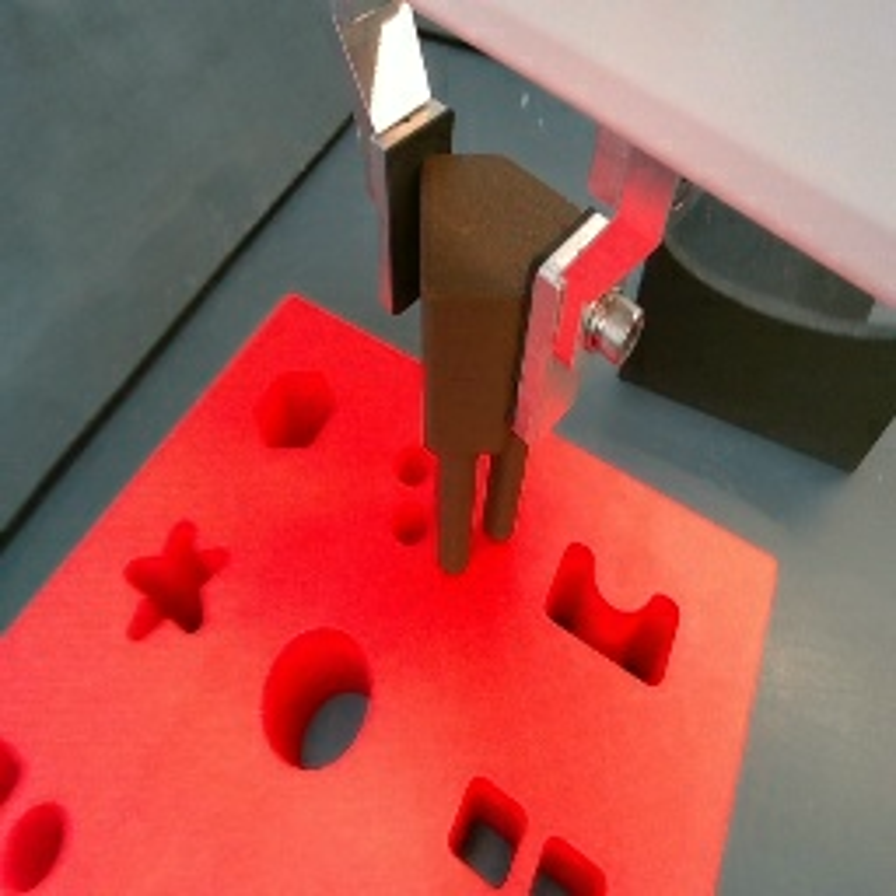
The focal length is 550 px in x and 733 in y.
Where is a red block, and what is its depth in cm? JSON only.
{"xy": [579, 698], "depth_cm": 17.5}
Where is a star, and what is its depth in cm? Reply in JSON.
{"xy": [169, 582], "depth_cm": 21.4}
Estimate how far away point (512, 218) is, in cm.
12.2
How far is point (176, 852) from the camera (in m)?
0.159
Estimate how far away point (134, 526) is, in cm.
21.1
